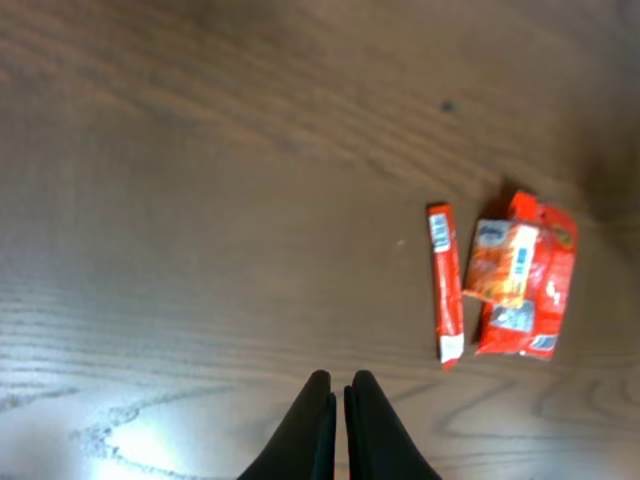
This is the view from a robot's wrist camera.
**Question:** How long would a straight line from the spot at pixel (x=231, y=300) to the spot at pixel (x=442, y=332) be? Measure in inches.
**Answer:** About 7.8 in.

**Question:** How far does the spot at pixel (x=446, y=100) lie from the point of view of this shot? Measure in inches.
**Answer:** About 15.1 in.

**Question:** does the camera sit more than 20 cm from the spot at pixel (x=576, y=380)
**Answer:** Yes.

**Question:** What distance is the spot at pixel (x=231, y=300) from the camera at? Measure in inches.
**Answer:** About 12.6 in.

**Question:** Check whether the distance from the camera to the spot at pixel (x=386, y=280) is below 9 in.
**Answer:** No.

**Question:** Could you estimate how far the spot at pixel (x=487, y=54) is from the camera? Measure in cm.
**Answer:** About 39.9 cm.

